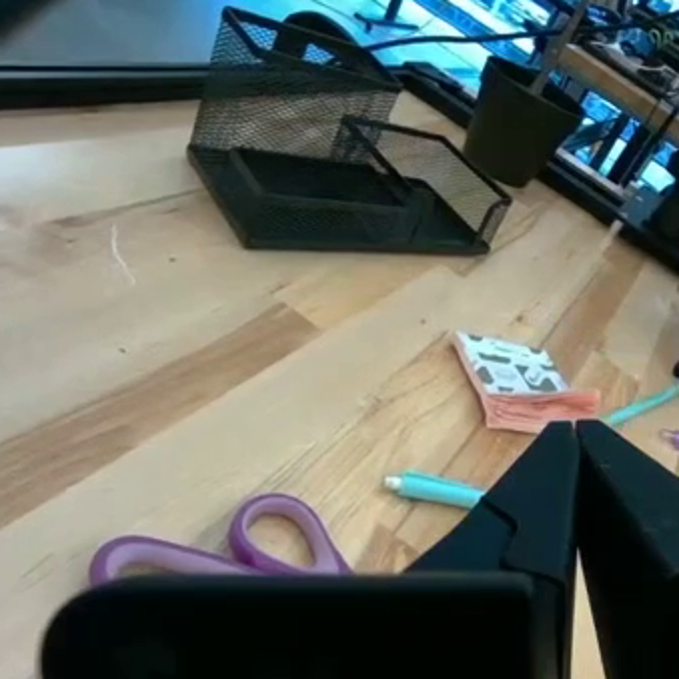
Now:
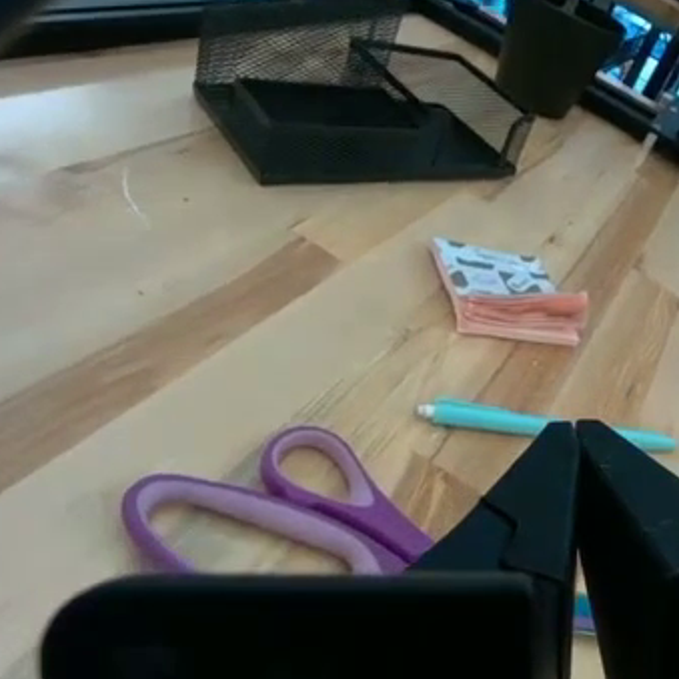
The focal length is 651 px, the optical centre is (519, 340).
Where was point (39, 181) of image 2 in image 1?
[29, 232]
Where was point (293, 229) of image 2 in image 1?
[274, 294]
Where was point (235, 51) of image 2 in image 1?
[234, 116]
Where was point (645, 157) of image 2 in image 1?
[611, 242]
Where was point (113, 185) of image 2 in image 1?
[102, 240]
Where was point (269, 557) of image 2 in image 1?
hidden
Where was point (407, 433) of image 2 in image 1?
[372, 505]
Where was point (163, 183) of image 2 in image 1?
[151, 241]
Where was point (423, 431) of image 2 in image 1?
[388, 503]
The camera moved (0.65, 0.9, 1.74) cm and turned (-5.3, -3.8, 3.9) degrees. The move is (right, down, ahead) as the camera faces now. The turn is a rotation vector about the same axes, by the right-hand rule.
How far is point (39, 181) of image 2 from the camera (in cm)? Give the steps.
In image 1: (29, 232)
Lens distortion: too large to triangulate
Estimated depth ≈ 29.8 cm
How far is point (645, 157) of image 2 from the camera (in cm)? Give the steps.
In image 1: (611, 242)
Lens distortion: small
With the camera's turn undone = (611, 242) rotated by (5.3, 3.8, -3.9) degrees = (648, 170)
Disparity in y = 170 - 157 = 13 px
Pixels from centre = 170 - 340 = -170 px
Depth = (focal length × move down - pixels from centre × move ahead) / disparity = (651 × 0.9 - (-170) × 1.74) / 13 = (585.9 - (-295.8)) / 13 = 881.7 / 13 = 67.8 cm
